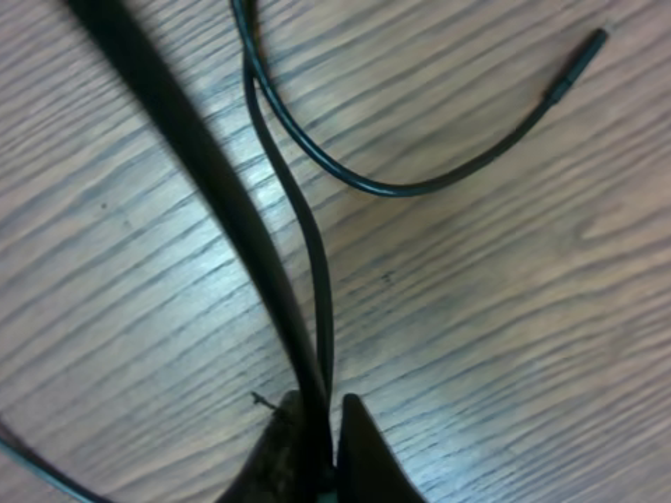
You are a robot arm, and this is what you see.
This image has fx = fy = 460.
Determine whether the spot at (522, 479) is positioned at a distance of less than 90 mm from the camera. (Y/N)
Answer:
N.
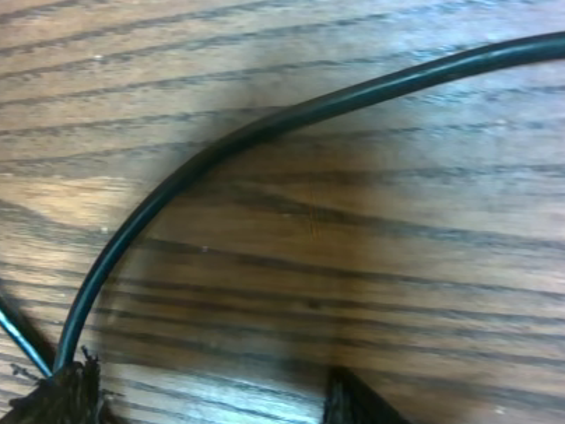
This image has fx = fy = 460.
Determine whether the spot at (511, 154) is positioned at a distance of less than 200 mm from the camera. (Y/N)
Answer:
Y.
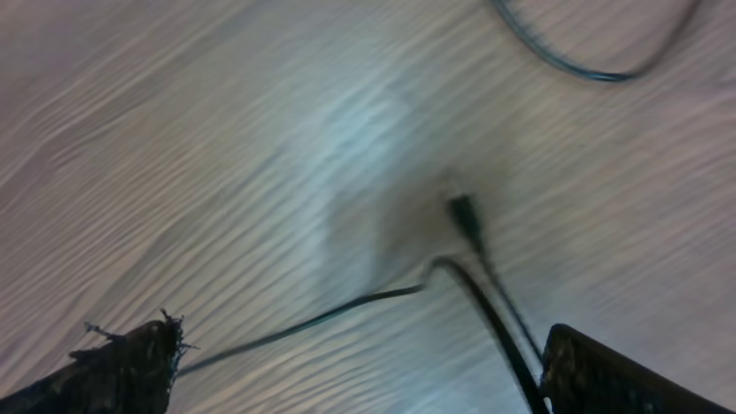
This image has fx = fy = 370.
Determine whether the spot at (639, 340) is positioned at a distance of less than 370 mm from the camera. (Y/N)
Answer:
Y.
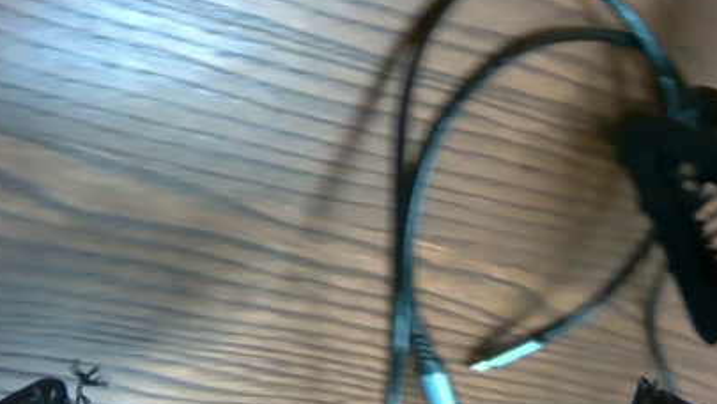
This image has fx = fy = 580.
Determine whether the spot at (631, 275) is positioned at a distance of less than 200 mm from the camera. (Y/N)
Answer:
N.
